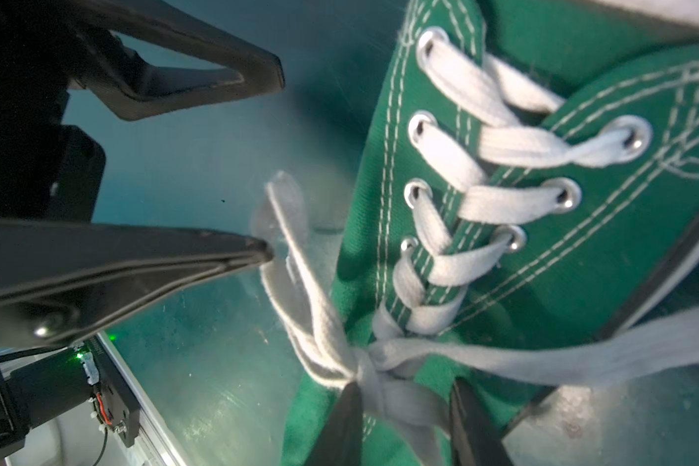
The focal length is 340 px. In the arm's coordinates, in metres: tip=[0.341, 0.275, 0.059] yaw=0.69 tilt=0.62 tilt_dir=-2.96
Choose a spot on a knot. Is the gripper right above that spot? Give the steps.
Knot: at (364, 371)
Going straight down, the gripper lands at: (395, 397)
Gap right in the picture: about -0.008 m
Gap up in the picture: about 0.008 m
Picture right, in the arm's axes = (cos(yaw), sin(yaw)) = (cos(0.69), sin(0.69)) = (0.771, 0.637)
Picture up, in the arm's axes = (-sin(yaw), cos(yaw)) = (-0.637, 0.771)
Move = gap right * picture right + gap up * picture up = -0.008 * (0.771, 0.637) + 0.008 * (-0.637, 0.771) = (-0.011, 0.001) m
New position = tip + move = (0.341, 0.275) + (-0.011, 0.001) = (0.330, 0.276) m
Length of the move = sqrt((-0.011)^2 + 0.001^2) = 0.011 m
Lined up (within 0.02 m)? 0.011 < 0.02, so yes
